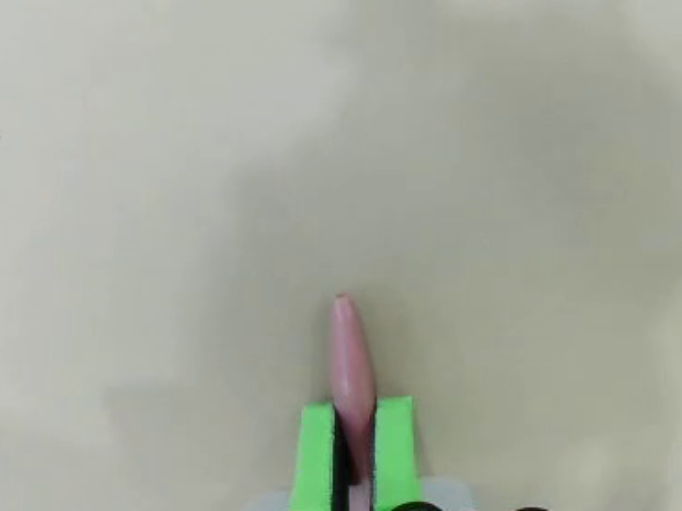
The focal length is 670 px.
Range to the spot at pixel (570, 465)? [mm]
Approx. 162 millimeters.
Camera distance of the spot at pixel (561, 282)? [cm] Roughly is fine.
Approx. 15 centimeters.
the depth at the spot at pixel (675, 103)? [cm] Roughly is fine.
Approx. 13 centimeters.
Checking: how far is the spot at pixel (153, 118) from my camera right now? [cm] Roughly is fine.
Approx. 14 centimeters.
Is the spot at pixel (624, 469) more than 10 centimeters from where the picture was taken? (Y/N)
Y.
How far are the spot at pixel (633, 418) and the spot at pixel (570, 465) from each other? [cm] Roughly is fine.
Approx. 2 centimeters.
